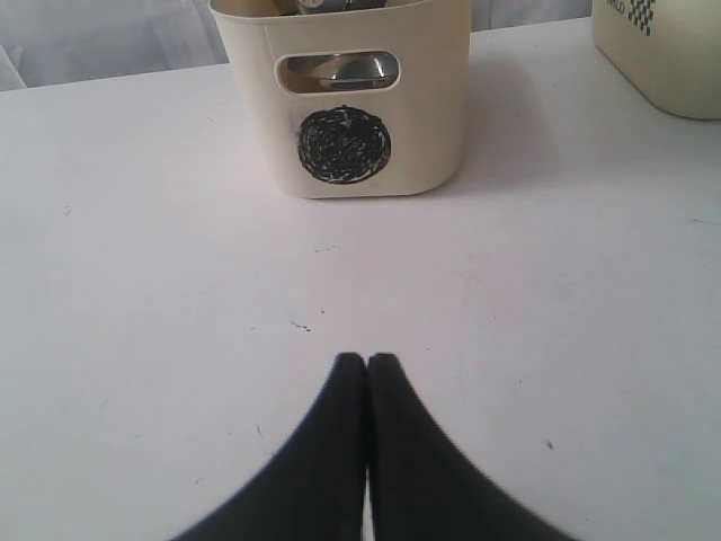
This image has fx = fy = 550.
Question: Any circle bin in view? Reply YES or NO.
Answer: YES.

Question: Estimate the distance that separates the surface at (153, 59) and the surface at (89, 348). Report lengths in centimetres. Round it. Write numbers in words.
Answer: Fifty-three centimetres.

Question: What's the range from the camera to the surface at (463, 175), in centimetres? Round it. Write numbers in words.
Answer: Forty-four centimetres.

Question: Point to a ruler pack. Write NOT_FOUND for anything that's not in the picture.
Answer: NOT_FOUND

